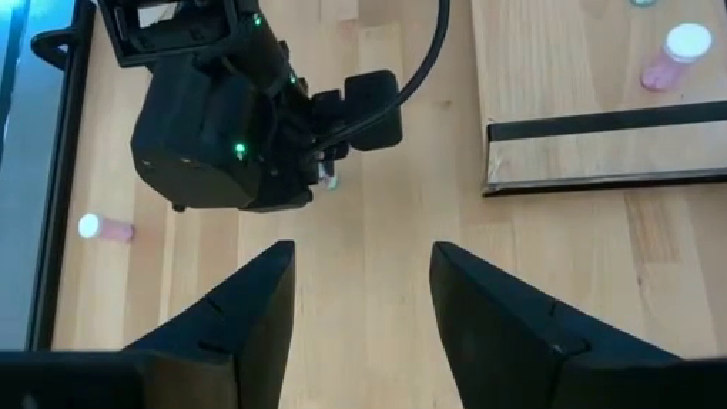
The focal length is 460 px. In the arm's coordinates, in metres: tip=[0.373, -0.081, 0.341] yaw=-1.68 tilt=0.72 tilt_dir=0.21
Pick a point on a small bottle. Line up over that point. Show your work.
Small bottle: pixel (689, 42)
Going straight down, the gripper lands at: (433, 326)
Gap right in the image ≈ 0.196 m
Gap up in the image ≈ 0.184 m
Image right, in the arm's axes = (cos(yaw), sin(yaw)) = (cos(-1.68), sin(-1.68)) = (-0.109, -0.994)
Image up, in the arm's axes = (-sin(yaw), cos(yaw)) = (0.994, -0.109)
Move = gap right × image right + gap up × image up = 0.196 × (-0.109, -0.994) + 0.184 × (0.994, -0.109) = (0.162, -0.215) m
New position = tip + move = (0.373, -0.081) + (0.162, -0.215) = (0.535, -0.296) m
Length of the move = √(0.162² + (-0.215)²) = 0.269 m
Lined up before the move (within 0.02 m)? 0.269 ≥ 0.02, so no
